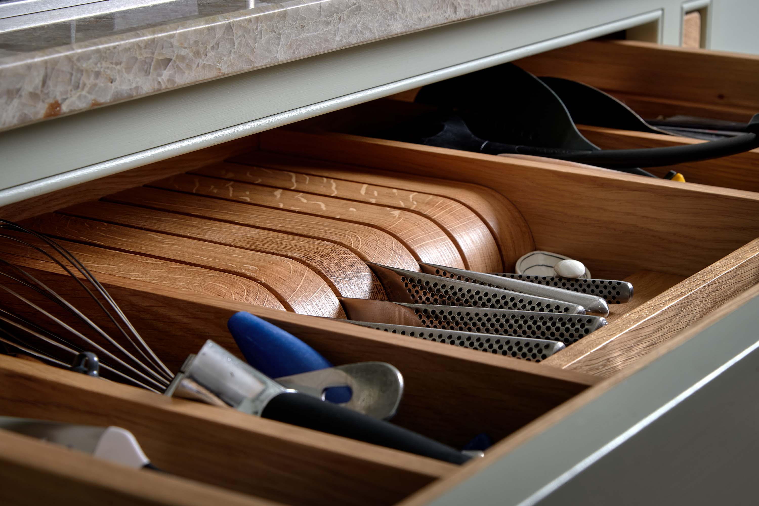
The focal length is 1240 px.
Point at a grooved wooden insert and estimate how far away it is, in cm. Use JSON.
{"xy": [252, 240], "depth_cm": 73.2}
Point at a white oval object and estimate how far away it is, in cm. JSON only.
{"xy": [542, 264], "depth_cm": 79.6}
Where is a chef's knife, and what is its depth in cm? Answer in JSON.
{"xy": [474, 318], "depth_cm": 65.7}
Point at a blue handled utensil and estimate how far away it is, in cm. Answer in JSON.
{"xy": [278, 352], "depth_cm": 55.4}
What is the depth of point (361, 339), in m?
0.554
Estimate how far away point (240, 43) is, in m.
0.684
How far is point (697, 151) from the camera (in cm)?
81.7
